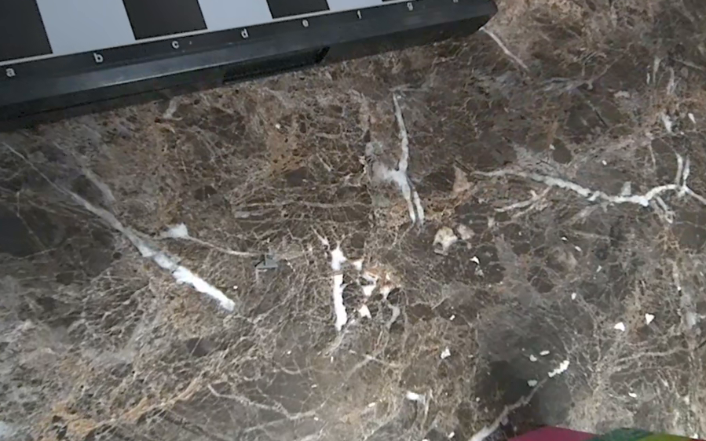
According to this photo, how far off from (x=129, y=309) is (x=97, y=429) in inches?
1.83

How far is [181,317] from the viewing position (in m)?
0.239

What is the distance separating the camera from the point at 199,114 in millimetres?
261

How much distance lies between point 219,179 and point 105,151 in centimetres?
5.1

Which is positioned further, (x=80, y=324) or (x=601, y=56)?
(x=601, y=56)

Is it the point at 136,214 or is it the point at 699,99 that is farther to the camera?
the point at 699,99

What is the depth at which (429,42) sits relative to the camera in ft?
1.044

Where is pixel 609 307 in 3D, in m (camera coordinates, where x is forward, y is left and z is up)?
(0.337, -0.166, -0.052)

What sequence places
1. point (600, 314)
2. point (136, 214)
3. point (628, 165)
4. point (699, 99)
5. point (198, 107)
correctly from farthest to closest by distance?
1. point (699, 99)
2. point (628, 165)
3. point (600, 314)
4. point (198, 107)
5. point (136, 214)

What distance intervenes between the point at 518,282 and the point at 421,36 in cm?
14.7

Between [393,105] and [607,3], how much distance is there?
0.214 m

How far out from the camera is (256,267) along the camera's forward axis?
256mm

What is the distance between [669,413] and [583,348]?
0.080 metres

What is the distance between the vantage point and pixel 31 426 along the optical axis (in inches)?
8.29

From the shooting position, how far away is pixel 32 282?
0.722 ft

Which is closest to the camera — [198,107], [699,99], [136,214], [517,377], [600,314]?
[136,214]

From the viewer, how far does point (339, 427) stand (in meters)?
0.256

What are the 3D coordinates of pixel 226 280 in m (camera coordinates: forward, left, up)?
(0.250, 0.059, -0.026)

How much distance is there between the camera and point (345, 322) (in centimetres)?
26.7

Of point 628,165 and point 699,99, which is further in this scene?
point 699,99

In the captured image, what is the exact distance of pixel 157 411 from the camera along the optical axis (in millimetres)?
228

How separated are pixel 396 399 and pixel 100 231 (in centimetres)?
15.9

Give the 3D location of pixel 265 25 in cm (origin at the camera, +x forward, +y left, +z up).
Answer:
(25.1, 4.1, 8.6)
